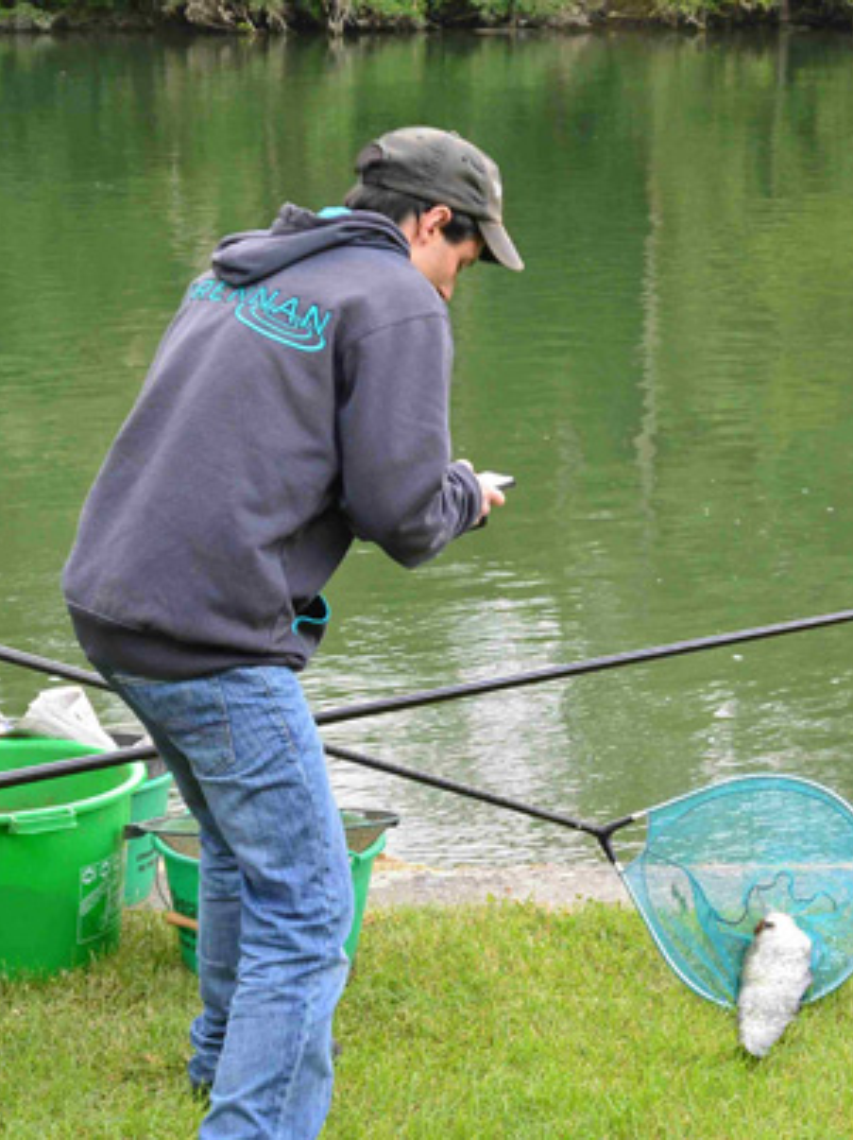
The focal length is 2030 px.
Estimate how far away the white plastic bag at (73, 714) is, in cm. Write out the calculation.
Endpoints: (18, 721), (119, 746)
True size ≈ 19.9 cm
Apparent size = √((119 - 18)² + (746 - 721)²) = 104 px
Depth = focal length · true size / apparent size = 2030 · 19.9 / 104 = 388.4 cm
